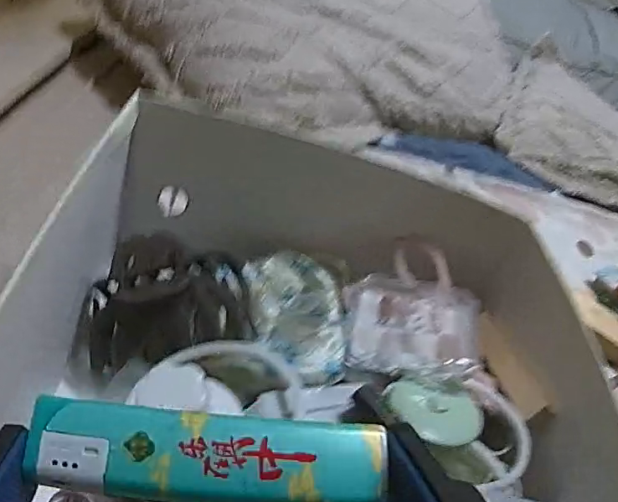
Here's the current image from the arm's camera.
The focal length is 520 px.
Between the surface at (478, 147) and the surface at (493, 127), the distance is 3.6in.
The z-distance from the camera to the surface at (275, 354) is 9.6in.
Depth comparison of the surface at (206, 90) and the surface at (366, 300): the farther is the surface at (206, 90).
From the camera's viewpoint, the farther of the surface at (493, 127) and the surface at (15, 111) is the surface at (493, 127).
